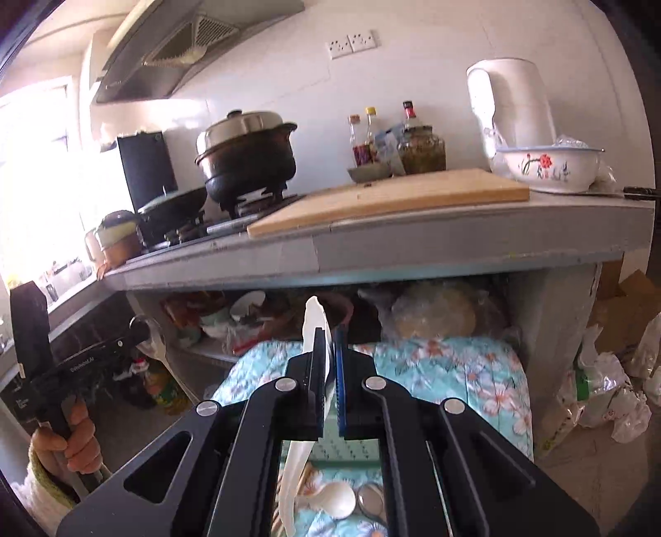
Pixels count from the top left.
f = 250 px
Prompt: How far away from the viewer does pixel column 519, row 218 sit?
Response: 25.4 centimetres

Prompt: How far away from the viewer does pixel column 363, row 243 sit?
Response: 35.1 centimetres

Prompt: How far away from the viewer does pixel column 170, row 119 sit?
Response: 101.9 centimetres

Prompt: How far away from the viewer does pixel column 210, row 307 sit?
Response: 95.6 centimetres

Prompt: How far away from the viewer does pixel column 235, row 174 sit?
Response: 57.7 centimetres

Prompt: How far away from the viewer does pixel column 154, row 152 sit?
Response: 102.6 centimetres

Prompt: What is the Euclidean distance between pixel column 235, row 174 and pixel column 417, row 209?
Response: 46.8 centimetres

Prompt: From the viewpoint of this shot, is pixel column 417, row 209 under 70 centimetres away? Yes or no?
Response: Yes

